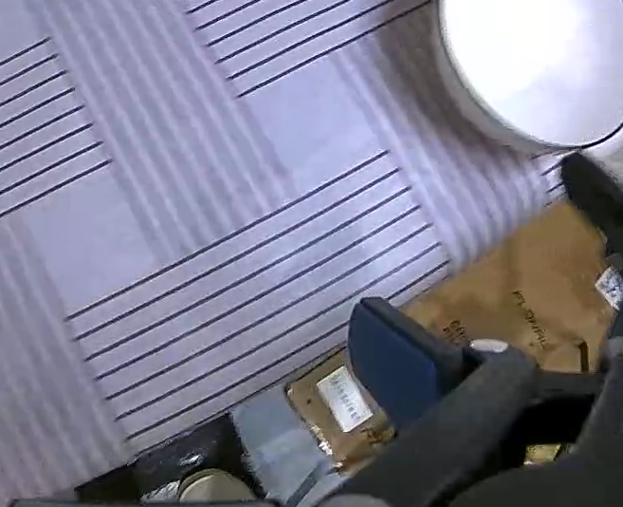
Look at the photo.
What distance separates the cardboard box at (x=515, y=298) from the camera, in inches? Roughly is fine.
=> 14 in
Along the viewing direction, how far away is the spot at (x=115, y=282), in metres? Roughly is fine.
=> 0.33 m
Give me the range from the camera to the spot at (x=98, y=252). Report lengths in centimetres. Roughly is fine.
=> 33 cm
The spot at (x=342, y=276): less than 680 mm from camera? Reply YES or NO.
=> YES
